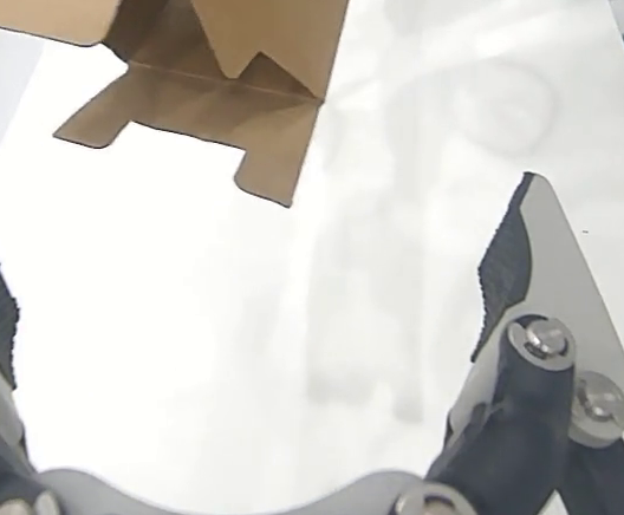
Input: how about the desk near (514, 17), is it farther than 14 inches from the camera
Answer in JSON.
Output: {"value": true}
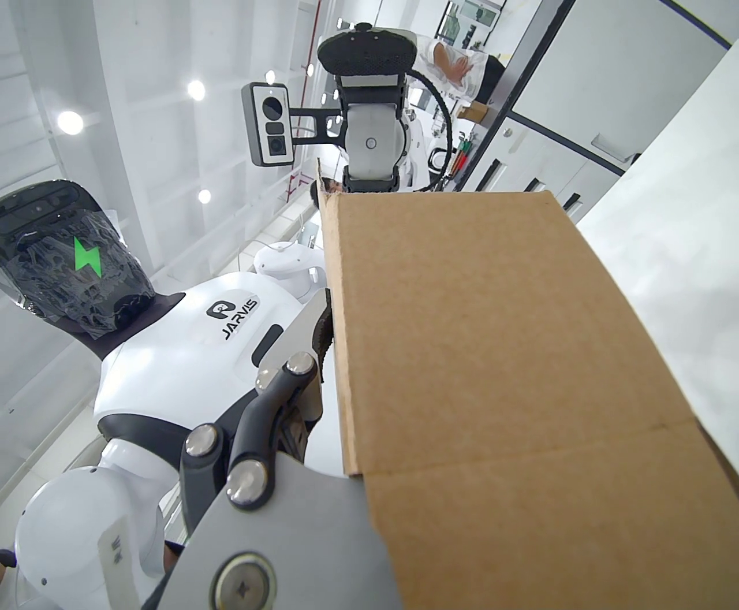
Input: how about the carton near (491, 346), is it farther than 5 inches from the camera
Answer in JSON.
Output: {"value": false}
